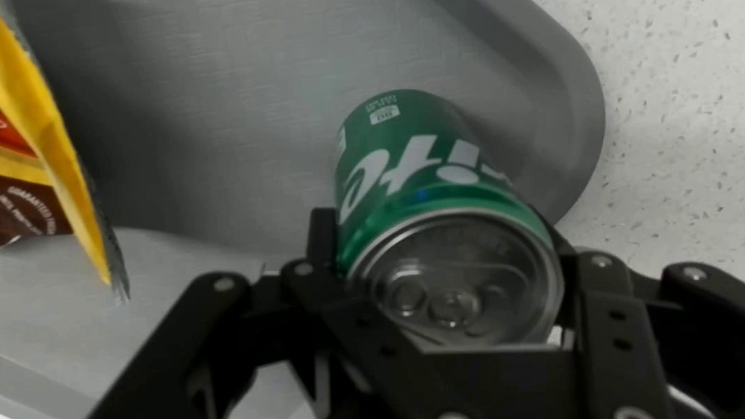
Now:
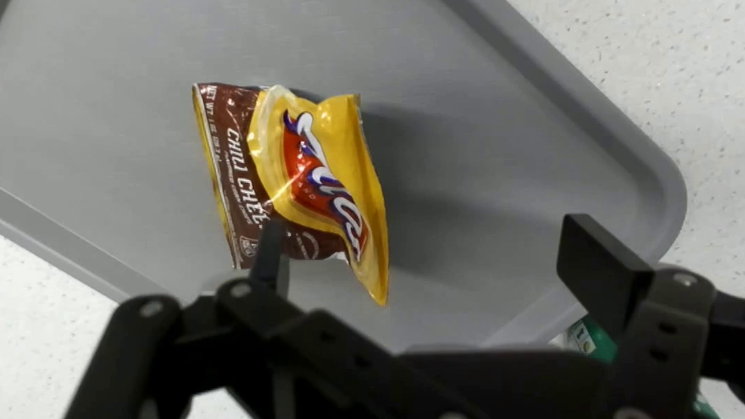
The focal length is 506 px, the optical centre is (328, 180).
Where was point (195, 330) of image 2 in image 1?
on the gripper
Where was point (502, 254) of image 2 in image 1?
hidden
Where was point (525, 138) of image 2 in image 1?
[354, 24]
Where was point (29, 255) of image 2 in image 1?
out of view
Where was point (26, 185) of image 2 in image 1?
out of view
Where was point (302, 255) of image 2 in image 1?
[27, 228]
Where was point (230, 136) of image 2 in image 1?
out of view
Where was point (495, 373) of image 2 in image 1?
on the gripper
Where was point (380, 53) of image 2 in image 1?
out of view
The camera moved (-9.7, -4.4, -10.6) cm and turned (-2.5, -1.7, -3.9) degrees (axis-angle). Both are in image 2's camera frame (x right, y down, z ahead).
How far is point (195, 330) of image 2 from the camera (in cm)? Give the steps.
Same point in image 1: it moves with the camera, so can't triangulate
Depth by eye: about 10.7 cm
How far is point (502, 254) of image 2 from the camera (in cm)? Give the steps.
Same point in image 1: hidden, so can't triangulate
Depth by eye: about 34.0 cm
